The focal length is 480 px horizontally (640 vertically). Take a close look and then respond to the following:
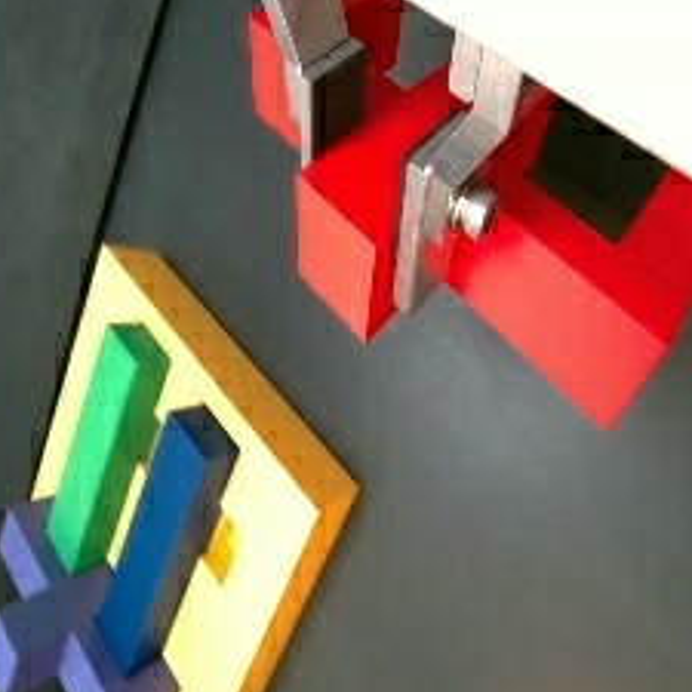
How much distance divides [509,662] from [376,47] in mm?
257

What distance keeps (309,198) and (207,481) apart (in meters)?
0.18

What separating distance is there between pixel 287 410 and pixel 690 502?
0.23 meters

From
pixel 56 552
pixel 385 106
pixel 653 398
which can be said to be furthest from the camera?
pixel 56 552

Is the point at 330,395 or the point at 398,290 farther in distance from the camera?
the point at 330,395

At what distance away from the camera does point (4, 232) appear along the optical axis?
0.42m

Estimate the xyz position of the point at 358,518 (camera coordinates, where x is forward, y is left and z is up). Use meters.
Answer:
(0.320, -0.008, -0.085)

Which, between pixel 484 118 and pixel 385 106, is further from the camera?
pixel 385 106

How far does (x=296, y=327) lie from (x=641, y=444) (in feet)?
0.70

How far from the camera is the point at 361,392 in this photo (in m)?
0.32

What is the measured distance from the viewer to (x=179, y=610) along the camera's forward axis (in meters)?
0.33

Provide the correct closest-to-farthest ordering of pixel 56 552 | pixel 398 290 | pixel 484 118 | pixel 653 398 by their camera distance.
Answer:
1. pixel 484 118
2. pixel 398 290
3. pixel 653 398
4. pixel 56 552

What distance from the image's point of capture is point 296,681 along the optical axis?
346 millimetres

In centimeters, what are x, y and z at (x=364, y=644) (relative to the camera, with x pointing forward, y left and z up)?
(31.8, -1.2, -14.7)

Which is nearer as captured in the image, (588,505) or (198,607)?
(588,505)

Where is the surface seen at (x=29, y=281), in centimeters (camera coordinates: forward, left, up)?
(43.7, 29.3, 4.5)

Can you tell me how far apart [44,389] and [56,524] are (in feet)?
0.56

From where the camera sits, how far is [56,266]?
0.44 m

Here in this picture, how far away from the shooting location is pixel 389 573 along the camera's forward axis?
1.014 feet

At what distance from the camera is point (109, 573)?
1.181 feet

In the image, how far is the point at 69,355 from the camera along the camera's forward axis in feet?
1.57

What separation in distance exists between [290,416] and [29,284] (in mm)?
289

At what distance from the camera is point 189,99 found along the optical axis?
15.32 inches
